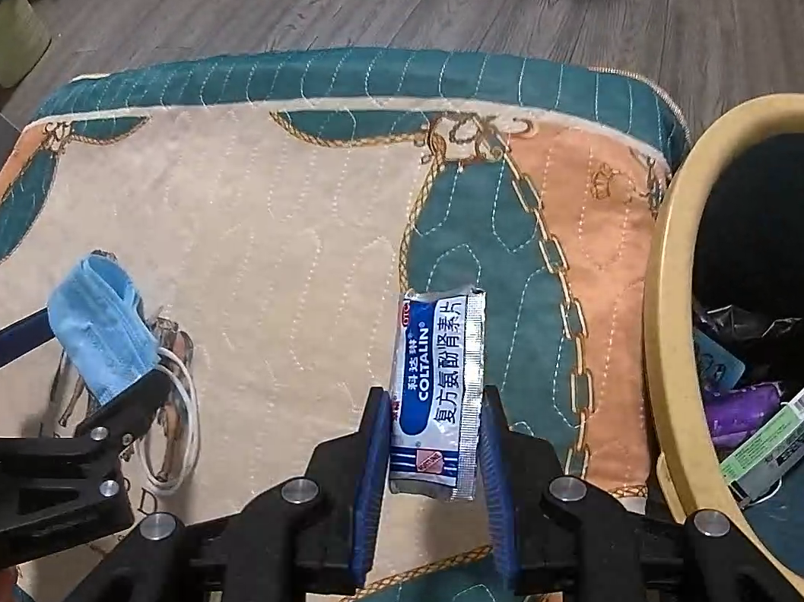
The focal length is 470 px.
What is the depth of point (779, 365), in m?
0.314
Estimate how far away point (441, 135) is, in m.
0.206
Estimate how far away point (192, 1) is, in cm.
69.9
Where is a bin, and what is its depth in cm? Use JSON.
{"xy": [675, 279], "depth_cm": 15.1}
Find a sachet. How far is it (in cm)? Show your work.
Pixel: (435, 393)
Edges: (430, 497), (442, 293)
Size in pixels = sqrt((442 - 430)**2 + (497 - 293)**2) = 204 px
Physical size ~ 5.3 cm
Depth = focal length * physical size / size in pixels = 470 * 5.3 / 204 = 12.2 cm
